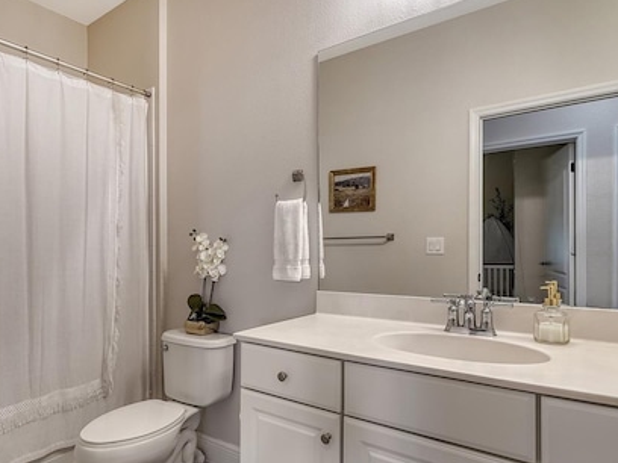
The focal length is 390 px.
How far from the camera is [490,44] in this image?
144 centimetres

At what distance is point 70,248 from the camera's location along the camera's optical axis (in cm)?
180

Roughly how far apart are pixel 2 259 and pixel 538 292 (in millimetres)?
2084

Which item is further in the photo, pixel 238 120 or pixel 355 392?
pixel 238 120

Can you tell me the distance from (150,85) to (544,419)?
237cm

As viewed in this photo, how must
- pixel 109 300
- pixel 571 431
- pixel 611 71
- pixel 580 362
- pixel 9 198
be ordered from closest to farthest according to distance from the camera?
pixel 571 431 < pixel 580 362 < pixel 611 71 < pixel 9 198 < pixel 109 300

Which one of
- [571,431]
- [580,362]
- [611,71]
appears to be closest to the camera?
[571,431]

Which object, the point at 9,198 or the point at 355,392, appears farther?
the point at 9,198

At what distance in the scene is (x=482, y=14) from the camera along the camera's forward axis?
1446 millimetres

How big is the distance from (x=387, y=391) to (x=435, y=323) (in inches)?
20.1

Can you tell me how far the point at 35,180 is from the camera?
169cm

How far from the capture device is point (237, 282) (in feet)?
6.44

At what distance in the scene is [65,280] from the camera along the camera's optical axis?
178 centimetres

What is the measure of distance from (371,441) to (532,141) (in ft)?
3.57

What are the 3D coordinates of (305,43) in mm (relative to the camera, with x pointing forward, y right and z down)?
(1788, -28, -852)

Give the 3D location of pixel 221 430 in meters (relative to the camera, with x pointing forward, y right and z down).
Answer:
(1.98, -0.46, 1.04)

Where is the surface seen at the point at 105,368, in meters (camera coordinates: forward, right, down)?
(1.93, -1.07, 0.72)

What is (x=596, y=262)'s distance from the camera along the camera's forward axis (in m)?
1.29

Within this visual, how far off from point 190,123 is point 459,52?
1.39 m

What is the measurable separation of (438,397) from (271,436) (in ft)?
1.83

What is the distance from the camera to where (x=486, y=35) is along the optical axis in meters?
1.44

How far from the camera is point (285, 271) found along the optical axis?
170 centimetres
